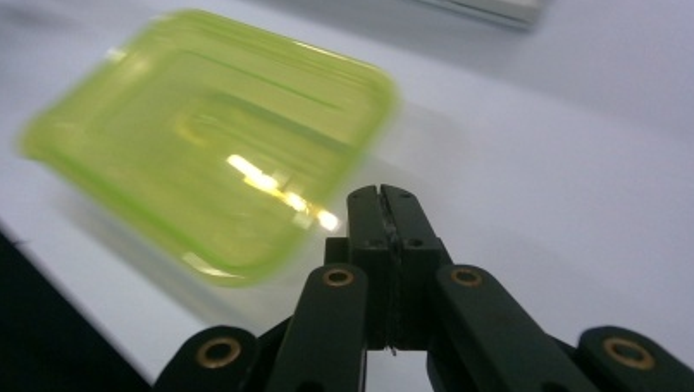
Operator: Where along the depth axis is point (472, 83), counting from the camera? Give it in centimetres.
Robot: around 21.7 centimetres
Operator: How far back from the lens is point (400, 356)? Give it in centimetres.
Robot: around 15.1 centimetres
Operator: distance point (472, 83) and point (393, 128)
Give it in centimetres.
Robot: around 5.5 centimetres
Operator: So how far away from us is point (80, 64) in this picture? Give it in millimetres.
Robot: around 271 millimetres
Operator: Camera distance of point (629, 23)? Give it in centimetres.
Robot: around 22.4 centimetres
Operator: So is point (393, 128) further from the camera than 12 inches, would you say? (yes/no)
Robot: no
